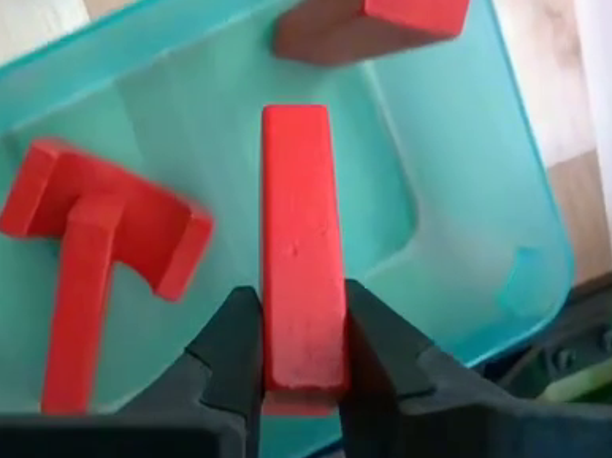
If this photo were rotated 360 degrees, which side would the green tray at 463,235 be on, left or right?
right
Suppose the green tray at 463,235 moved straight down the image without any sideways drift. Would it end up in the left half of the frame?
no
